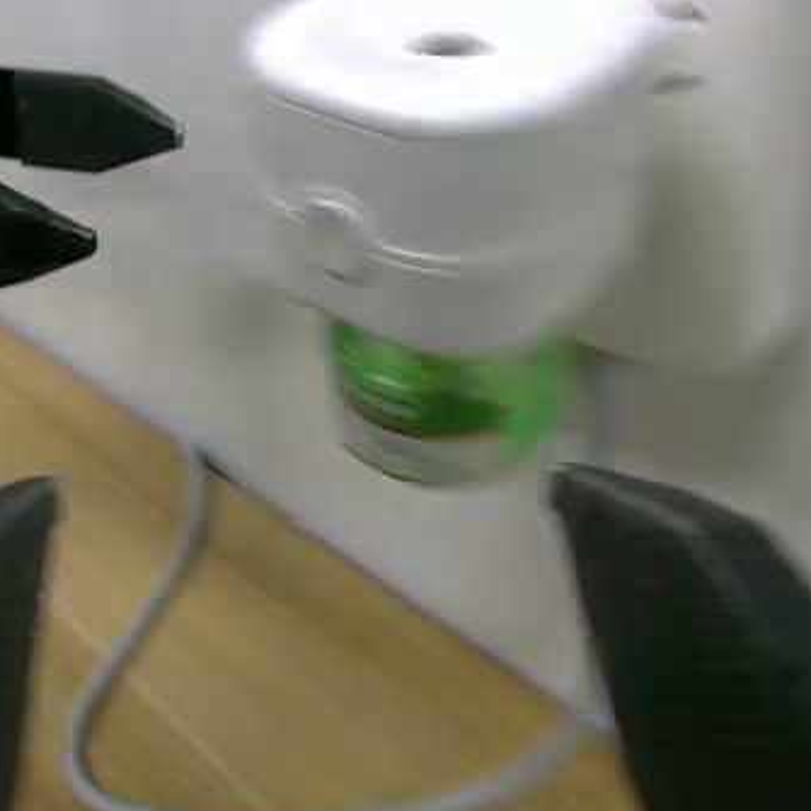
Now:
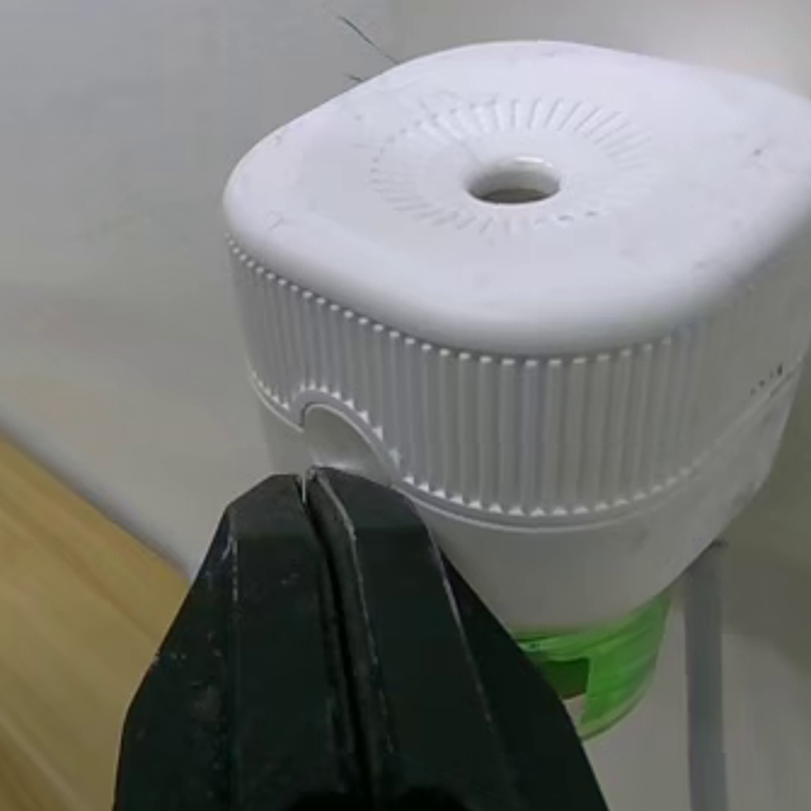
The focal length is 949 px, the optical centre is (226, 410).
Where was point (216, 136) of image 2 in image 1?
[219, 37]
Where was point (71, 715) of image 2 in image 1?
[78, 561]
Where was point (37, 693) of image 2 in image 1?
hidden
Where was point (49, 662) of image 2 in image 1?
hidden
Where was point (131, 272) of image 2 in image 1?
hidden
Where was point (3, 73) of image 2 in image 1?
out of view
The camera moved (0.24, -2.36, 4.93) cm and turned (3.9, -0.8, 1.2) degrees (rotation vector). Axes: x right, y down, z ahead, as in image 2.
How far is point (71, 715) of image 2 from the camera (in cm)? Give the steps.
Same point in image 1: (78, 561)
Lens distortion: small
Corrected for the turn = (78, 561) rotated by (-3.9, 0.8, -1.2) degrees = (94, 631)
Shift in y = 631 - 715 = -84 px
Pixels from centre = 631 - 410 = 221 px
Depth = (focal length × move down - pixels from centre × move ahead) / shift = (949 × (-2.36) - 221 × 4.93) / (-84) = (-2239.64 - 1089.53) / (-84) = -3329.17 / (-84) = 39.6 cm
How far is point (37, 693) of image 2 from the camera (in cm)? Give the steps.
Same point in image 1: hidden, so can't triangulate
Depth ≈ 40.7 cm
